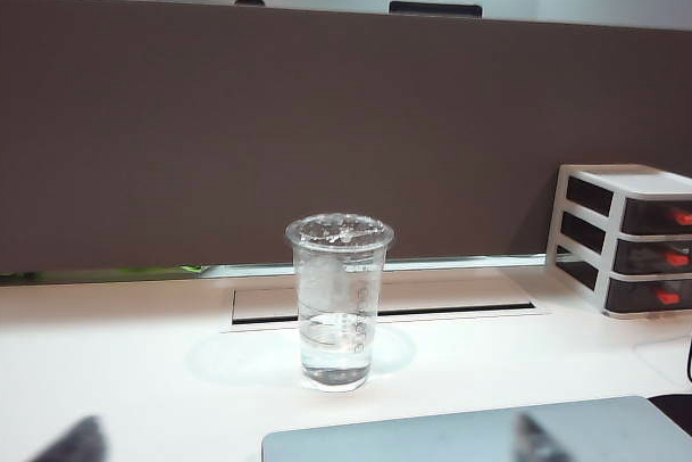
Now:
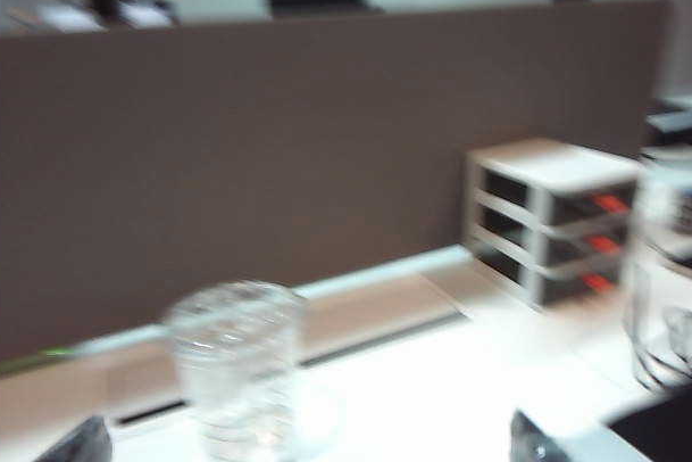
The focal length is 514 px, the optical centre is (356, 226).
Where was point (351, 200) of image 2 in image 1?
[447, 190]
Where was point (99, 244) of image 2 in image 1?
[241, 187]
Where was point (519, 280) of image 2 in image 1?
[596, 288]
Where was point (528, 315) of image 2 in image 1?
[597, 317]
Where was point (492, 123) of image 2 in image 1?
[590, 142]
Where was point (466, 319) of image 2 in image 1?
[536, 309]
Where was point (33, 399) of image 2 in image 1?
[171, 297]
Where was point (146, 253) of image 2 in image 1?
[273, 202]
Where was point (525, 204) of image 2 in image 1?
[606, 212]
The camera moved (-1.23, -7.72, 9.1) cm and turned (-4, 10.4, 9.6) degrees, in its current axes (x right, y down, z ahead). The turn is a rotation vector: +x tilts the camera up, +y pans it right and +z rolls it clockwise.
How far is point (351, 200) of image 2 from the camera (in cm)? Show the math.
Match in image 1: (447, 190)
Lens distortion: small
With the camera's turn undone = (447, 190) rotated by (4, -10.4, -9.6) degrees = (343, 148)
Shift in y = 148 - 200 = -52 px
Pixels from centre = 148 - 226 = -78 px
Depth = (focal length × move down - pixels from centre × move ahead) / shift = (514 × (-7.72) - (-78) × 9.1) / (-52) = (-3968.08 - (-709.8)) / (-52) = -3258.28 / (-52) = 62.7 cm
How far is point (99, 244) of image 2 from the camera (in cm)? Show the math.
Match in image 1: (241, 187)
Lens distortion: small
With the camera's turn undone = (241, 187) rotated by (4, -10.4, -9.6) degrees = (128, 177)
Shift in y = 177 - 244 = -67 px
Pixels from centre = 177 - 226 = -49 px
Depth = (focal length × move down - pixels from centre × move ahead) / shift = (514 × (-7.72) - (-49) × 9.1) / (-67) = (-3968.08 - (-445.9)) / (-67) = -3522.18 / (-67) = 52.6 cm
